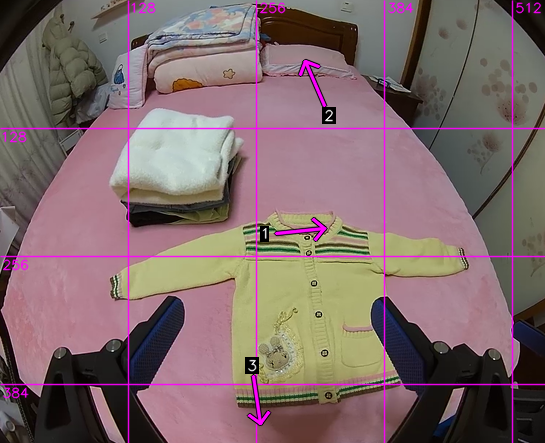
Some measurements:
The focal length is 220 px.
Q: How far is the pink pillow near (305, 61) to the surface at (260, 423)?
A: Roughly 161.4 cm.
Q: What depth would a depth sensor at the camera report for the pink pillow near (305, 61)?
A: Roughly 113.0 cm.
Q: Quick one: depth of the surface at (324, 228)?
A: Roughly 48.9 cm.
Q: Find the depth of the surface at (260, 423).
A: Roughly 25.1 cm.
